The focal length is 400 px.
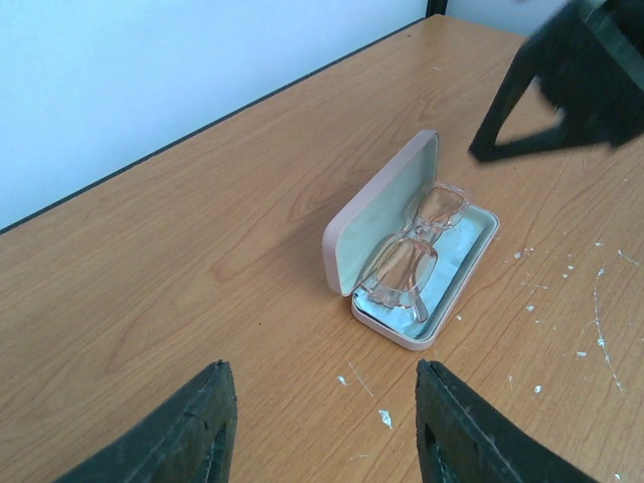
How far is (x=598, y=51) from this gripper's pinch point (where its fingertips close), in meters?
0.173

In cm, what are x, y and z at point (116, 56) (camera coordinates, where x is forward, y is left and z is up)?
(41.3, 21.5, 19.7)

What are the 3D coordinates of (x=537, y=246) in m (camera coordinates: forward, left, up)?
(0.360, -0.202, -0.003)

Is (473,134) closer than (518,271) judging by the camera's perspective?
No

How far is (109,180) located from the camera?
436 mm

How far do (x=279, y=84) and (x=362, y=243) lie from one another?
404 millimetres

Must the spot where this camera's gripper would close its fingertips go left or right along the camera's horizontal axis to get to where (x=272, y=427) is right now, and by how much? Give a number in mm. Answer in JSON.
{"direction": "left", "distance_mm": 32}

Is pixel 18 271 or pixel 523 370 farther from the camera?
pixel 18 271

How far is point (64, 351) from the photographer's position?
29.8 cm

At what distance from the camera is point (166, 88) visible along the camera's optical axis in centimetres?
47.3

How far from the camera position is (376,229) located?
307 mm

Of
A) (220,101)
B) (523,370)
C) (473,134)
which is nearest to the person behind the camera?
(523,370)

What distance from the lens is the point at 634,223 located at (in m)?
0.376

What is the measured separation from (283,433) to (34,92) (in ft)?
1.273

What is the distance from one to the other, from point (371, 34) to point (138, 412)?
2.272ft

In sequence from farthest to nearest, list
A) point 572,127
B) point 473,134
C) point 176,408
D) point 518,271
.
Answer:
point 473,134
point 518,271
point 572,127
point 176,408

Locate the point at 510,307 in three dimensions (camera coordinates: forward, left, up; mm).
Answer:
(317, -155, -52)

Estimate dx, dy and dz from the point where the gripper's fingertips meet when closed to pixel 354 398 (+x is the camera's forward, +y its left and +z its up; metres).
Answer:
(0.175, -0.023, -0.073)

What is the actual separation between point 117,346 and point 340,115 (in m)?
0.377

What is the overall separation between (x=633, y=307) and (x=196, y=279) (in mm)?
361

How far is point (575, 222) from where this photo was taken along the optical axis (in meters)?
0.379

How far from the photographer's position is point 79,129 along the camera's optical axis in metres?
0.424

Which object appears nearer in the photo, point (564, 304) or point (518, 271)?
point (564, 304)

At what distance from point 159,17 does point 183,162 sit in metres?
0.157

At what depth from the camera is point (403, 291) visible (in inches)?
12.25

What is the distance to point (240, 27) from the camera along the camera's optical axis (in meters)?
0.506

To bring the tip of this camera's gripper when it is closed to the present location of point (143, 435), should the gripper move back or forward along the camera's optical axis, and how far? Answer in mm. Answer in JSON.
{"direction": "back", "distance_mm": 34}
